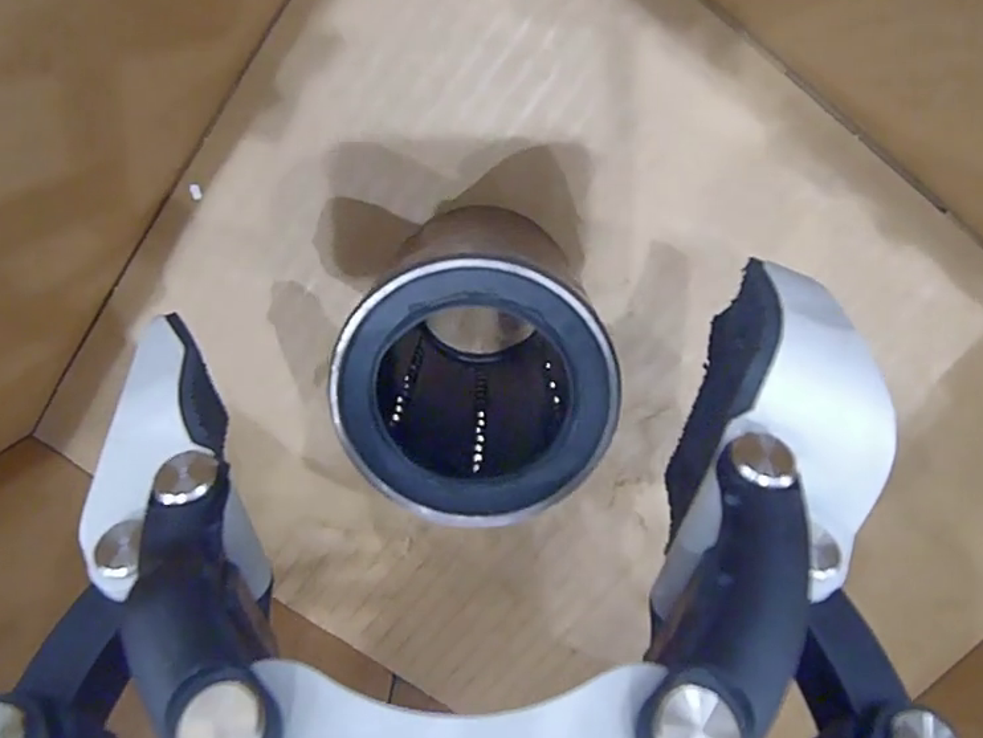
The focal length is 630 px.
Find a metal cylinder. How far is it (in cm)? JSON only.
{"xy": [505, 343], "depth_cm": 17.6}
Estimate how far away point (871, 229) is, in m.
0.16
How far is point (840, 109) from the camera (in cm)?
15.4
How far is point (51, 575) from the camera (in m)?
0.16
